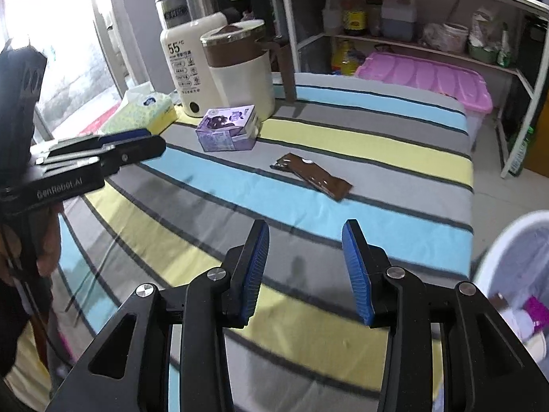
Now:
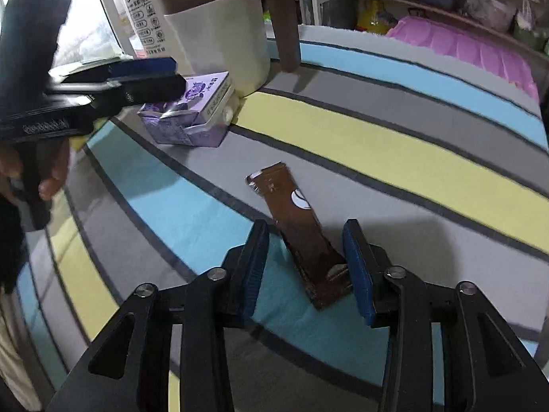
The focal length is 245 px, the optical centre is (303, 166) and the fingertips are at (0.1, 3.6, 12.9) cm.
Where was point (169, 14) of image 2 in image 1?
[214, 68]
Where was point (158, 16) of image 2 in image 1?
[198, 66]
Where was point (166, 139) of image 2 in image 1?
[215, 147]
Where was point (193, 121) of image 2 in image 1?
[238, 133]
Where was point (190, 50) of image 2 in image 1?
[228, 91]
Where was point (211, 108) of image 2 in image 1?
[248, 125]
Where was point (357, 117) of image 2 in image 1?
[334, 128]
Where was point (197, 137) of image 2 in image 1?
[239, 143]
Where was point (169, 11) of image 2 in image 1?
[214, 65]
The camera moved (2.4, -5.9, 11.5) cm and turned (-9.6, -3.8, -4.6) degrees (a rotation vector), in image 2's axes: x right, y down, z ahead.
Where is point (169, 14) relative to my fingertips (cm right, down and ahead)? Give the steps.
Same point in image 1: (214, 68)
Lens distortion: too large to triangulate
Depth ≈ 14.4 cm
Right of the camera ≈ -10.5 cm
Down from the camera ≈ -11.9 cm
From the fingertips = (right, down, depth) - fingertips = (-10.5, -11.9, 14.4) - (0.1, 3.6, 12.9) = (-10.6, -15.5, 1.5) cm
Between the fingers? no
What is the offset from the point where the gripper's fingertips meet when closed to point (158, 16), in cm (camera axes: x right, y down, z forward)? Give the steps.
Same point in image 1: (198, 66)
Lens distortion: too large to triangulate
Depth ≈ 18.3 cm
Right of the camera ≈ -14.8 cm
Down from the camera ≈ -15.3 cm
From the fingertips = (right, down, depth) - fingertips = (-14.8, -15.3, 18.3) - (0.1, 3.6, 12.9) = (-14.9, -18.9, 5.4) cm
Between the fingers? no
